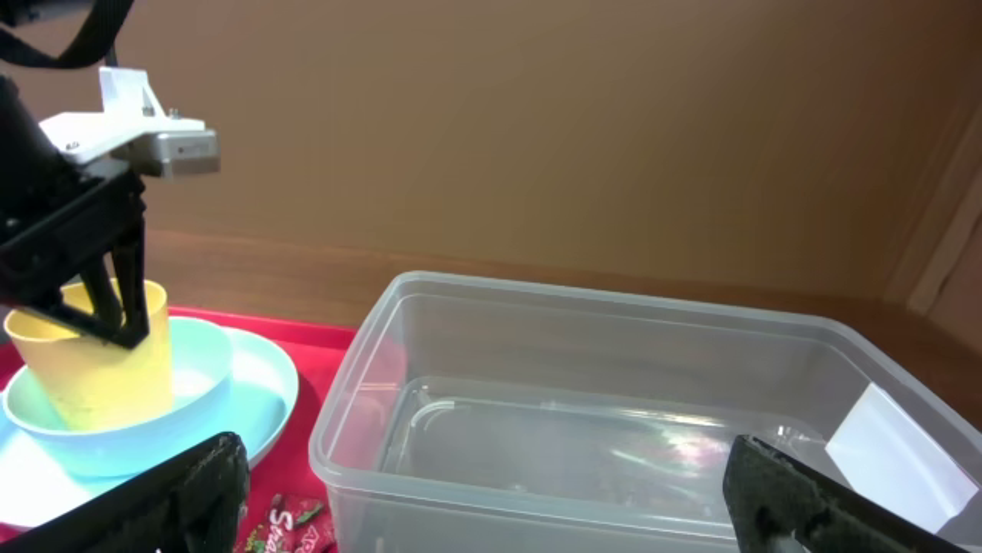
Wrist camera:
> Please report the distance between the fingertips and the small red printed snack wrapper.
21.9 centimetres
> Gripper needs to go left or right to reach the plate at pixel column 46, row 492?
Left
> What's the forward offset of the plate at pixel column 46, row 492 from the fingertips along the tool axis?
12.8 centimetres
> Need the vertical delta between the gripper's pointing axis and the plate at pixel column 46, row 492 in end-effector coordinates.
Down 15.5 centimetres
